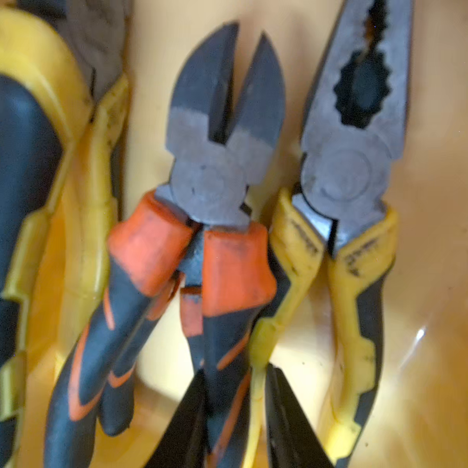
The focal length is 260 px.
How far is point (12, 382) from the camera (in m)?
0.073
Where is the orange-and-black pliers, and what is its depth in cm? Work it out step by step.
Position in the image: (227, 268)
Opposite edges: (108, 239), (269, 270)
Span in the image = sqrt((269 - 108)^2 + (270 - 239)^2) = 164 px
Physical span ≈ 4.3 cm
Depth = focal length * physical span / span in the image = 260 * 4.3 / 164 = 6.8 cm
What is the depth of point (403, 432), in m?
0.100
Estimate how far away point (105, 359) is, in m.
0.079
